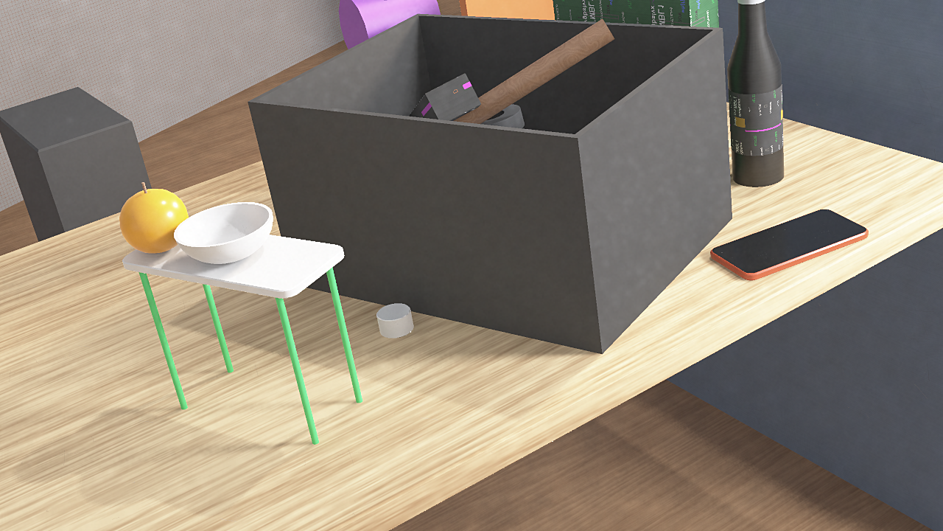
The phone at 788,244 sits 124 centimeters from the camera.
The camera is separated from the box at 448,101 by 123 centimeters.
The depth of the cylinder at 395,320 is 119 centimeters.
